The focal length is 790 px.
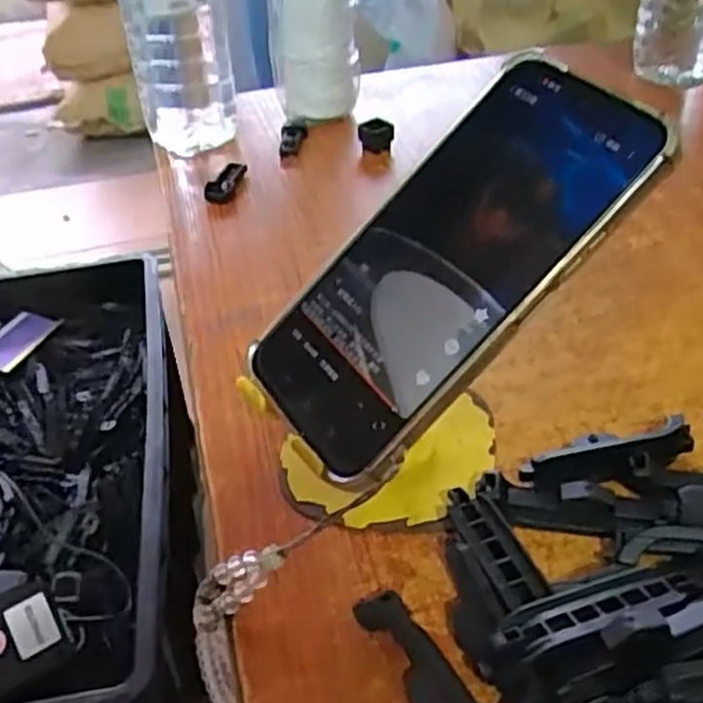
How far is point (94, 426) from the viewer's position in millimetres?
838

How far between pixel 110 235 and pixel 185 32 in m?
1.253

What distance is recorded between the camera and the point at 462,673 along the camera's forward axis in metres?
0.274

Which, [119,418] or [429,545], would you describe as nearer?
[429,545]

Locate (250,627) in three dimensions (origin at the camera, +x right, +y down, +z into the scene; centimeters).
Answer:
(-3.7, 10.1, 29.0)

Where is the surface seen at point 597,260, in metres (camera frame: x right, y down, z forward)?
(0.143, -0.053, 0.459)

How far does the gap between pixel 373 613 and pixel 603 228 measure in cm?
15.5

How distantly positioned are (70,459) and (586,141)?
0.681 metres

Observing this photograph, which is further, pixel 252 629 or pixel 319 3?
pixel 319 3

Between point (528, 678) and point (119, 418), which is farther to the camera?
point (119, 418)

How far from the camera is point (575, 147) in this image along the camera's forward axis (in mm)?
281

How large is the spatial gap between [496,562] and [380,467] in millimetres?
57

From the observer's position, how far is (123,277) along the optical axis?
3.275 feet

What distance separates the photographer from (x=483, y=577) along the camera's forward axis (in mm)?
280

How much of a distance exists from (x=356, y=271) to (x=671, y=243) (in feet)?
0.833

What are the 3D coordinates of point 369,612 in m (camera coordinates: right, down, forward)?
(0.006, 0.091, 0.278)

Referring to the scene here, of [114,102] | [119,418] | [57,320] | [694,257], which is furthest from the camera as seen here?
[114,102]

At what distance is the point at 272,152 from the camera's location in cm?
57.4

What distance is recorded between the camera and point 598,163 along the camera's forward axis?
273 mm

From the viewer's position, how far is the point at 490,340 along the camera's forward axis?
10.65 inches

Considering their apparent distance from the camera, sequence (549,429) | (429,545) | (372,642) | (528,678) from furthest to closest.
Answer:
1. (549,429)
2. (429,545)
3. (372,642)
4. (528,678)

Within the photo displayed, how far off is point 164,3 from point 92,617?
0.478 m

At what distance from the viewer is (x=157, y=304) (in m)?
0.947
